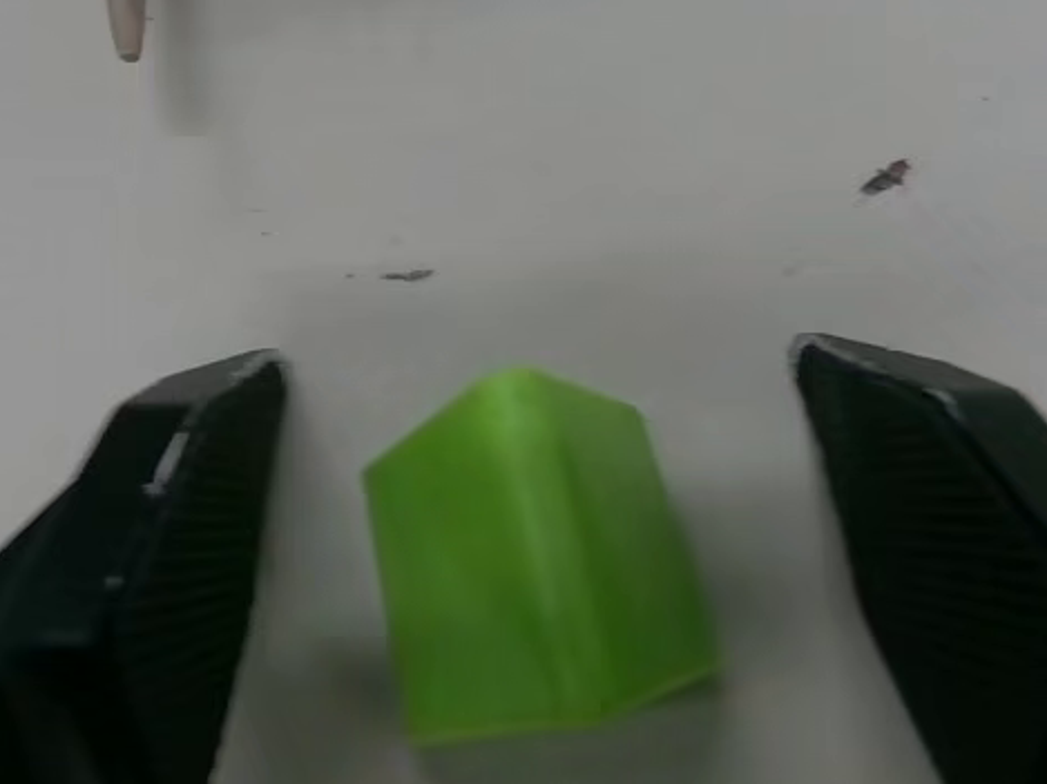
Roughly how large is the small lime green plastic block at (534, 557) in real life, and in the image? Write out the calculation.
True size ≈ 3.0 cm
Edge pixels: (497, 373), (570, 727)
Size in pixels = √((570 − 497)² + (727 − 373)²) = 361 px
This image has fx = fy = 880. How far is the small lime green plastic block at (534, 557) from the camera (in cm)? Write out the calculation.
Distance = focal length × true size ÷ size in pixels = 880 × 3.0 ÷ 361 = 7.3 cm
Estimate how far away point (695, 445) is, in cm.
9.6
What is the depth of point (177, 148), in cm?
11.4
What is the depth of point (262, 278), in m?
0.106
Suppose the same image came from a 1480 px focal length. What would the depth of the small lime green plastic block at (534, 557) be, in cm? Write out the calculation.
Distance = focal length × true size ÷ size in pixels = 1480 × 3.0 ÷ 361 = 12.3 cm
